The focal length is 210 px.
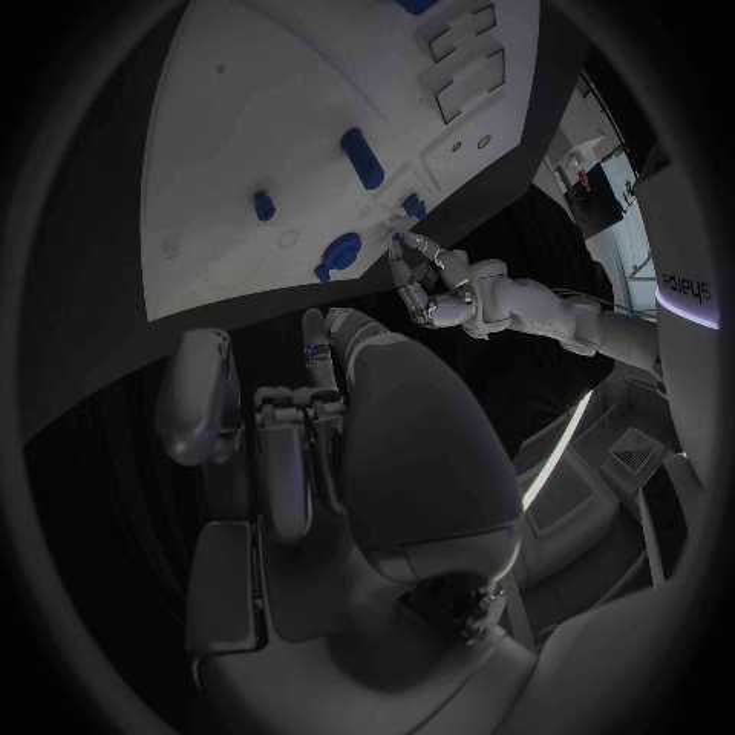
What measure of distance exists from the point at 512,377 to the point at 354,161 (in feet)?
3.952

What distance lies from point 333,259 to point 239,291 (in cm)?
12.8

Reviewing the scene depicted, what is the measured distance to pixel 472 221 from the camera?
1.674 ft

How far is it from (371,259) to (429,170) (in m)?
0.198

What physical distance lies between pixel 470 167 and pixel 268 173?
29.7cm

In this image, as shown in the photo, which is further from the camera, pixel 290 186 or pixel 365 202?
pixel 365 202

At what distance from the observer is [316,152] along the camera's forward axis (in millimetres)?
108

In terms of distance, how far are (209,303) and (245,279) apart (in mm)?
50

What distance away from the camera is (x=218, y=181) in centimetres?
8.4

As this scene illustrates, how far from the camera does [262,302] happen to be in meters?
0.286

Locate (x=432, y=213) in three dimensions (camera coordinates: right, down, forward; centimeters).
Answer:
(13.5, -23.6, 34.1)

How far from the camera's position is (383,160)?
0.162m

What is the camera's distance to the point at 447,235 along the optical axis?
0.523 meters

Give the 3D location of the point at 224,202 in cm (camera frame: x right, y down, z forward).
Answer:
(-8.9, -8.5, 10.0)

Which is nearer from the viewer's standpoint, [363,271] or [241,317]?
[241,317]

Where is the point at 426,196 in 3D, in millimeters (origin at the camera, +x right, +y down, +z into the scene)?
(97, -206, 263)

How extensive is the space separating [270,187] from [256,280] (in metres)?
0.131

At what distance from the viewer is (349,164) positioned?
0.439ft

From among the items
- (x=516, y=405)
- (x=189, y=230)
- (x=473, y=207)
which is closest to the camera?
(x=189, y=230)

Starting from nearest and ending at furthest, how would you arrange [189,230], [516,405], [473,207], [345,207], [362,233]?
[189,230] → [345,207] → [362,233] → [473,207] → [516,405]

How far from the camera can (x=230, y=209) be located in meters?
0.107

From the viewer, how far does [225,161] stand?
0.078 meters

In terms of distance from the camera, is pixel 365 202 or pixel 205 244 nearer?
pixel 205 244
